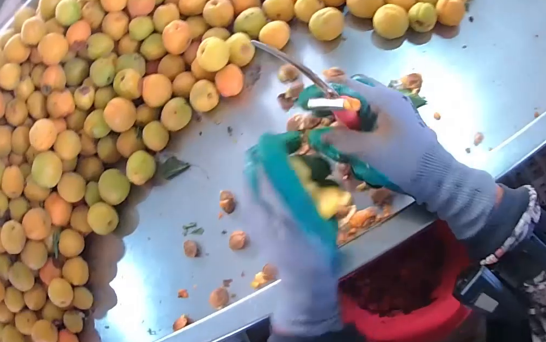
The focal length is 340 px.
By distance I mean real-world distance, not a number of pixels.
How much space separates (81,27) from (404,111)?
460mm

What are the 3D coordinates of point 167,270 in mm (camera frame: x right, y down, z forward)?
(-132, 121, 391)

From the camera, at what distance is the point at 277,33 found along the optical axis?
42.2 cm

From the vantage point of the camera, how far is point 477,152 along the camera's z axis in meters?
0.320

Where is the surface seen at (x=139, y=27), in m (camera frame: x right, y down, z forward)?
(-0.199, -0.206, 0.434)

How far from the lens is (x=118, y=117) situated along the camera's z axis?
16.46 inches

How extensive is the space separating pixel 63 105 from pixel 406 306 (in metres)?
0.666

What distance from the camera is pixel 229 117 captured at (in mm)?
433

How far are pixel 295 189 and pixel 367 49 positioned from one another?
0.272 metres

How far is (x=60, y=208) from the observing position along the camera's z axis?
16.43 inches

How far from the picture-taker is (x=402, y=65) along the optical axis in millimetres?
394

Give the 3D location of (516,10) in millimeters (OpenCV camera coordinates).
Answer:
(350, -244, 361)

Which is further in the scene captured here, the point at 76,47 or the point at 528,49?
the point at 76,47

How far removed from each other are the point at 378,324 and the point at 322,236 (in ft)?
1.339

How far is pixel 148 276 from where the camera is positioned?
39.8 centimetres

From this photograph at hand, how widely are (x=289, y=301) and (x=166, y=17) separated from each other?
1.350 feet

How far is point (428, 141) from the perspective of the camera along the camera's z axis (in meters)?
0.233

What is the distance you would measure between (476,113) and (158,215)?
1.349ft

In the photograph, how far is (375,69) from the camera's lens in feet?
1.333
